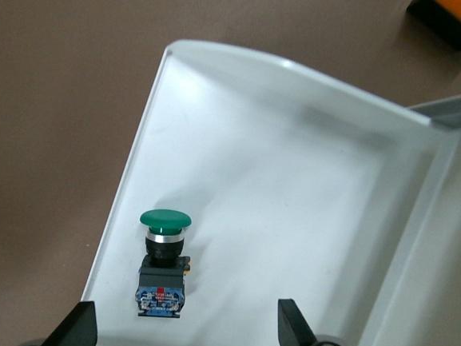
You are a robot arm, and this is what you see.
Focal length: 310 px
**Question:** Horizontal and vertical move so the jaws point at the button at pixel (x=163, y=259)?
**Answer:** 0.8 inches left and 0.1 inches up

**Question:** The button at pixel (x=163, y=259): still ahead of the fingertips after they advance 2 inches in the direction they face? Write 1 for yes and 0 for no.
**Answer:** 1

